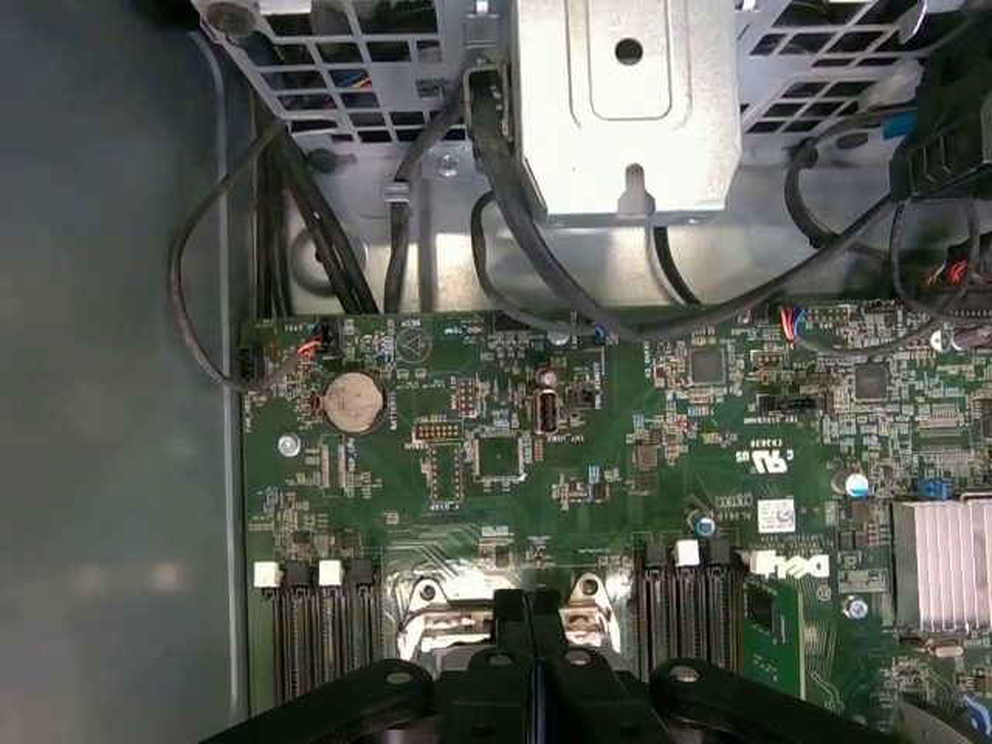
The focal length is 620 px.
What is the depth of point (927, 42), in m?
0.166
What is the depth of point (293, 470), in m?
0.212
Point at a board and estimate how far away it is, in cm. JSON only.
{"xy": [484, 484], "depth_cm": 21.3}
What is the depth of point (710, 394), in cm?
21.4
